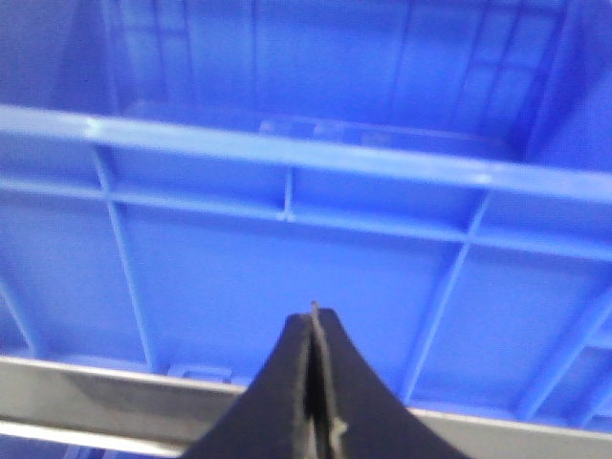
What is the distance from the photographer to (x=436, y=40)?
0.42 m

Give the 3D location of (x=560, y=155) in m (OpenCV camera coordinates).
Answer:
(0.202, -0.052, 0.379)

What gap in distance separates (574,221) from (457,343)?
0.08m

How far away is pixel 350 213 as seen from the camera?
17.4 cm

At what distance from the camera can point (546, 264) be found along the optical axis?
0.18m

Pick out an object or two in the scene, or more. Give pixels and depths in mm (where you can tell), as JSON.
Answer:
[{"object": "steel rail", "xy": [87, 397]}, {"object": "blue crate", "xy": [287, 248], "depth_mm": 192}]

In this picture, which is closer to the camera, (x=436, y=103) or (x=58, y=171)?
(x=58, y=171)

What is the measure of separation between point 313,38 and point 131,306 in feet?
1.02

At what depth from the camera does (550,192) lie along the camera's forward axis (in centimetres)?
15.0

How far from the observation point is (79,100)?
410 millimetres

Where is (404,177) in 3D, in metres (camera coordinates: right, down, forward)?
(0.031, -0.014, 0.155)

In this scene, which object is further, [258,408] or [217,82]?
[217,82]

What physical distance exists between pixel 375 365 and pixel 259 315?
6.5cm

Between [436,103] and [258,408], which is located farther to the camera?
[436,103]

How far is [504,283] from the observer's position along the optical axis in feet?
0.63

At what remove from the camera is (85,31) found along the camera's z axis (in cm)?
40.6

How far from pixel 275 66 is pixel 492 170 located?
345 millimetres

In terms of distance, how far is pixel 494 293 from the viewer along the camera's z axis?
19.6 cm
